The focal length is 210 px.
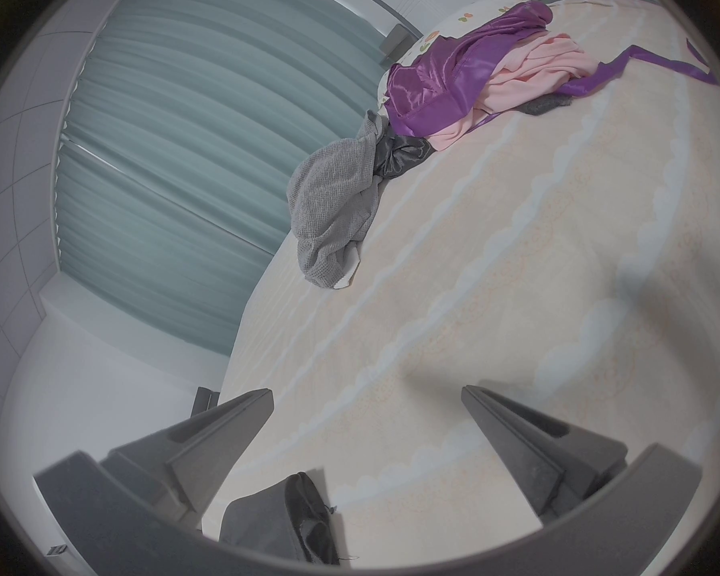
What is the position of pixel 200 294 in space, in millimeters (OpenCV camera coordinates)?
(-1512, 59, 1684)

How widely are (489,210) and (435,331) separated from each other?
98 mm

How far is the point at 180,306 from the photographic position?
5.609 feet

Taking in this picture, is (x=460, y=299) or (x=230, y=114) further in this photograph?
(x=230, y=114)

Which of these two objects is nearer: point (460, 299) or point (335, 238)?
point (460, 299)

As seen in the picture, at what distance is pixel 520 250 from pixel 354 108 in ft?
4.861

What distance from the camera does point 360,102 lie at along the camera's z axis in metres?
1.050

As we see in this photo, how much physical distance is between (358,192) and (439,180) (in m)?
0.126

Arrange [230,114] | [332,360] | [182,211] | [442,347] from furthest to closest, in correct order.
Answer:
[182,211]
[230,114]
[332,360]
[442,347]

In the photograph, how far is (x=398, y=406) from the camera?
12.5 cm

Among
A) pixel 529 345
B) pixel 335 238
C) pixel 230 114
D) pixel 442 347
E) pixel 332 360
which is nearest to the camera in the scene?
pixel 529 345

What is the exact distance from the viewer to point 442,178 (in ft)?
0.647

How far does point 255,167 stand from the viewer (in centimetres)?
117.5

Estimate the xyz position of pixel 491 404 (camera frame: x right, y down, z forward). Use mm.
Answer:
(51, 45, 65)

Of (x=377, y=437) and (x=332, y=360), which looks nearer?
(x=377, y=437)

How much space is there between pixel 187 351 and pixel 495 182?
2.889 meters

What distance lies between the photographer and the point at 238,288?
5.644 ft

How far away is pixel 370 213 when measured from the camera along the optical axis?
11.55 inches

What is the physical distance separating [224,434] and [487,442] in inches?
4.42

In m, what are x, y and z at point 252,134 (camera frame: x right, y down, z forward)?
(-0.681, -0.967, 1.037)

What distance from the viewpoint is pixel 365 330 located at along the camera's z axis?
0.626ft

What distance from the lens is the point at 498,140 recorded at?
149 mm

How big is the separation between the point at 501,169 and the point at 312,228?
0.711 feet
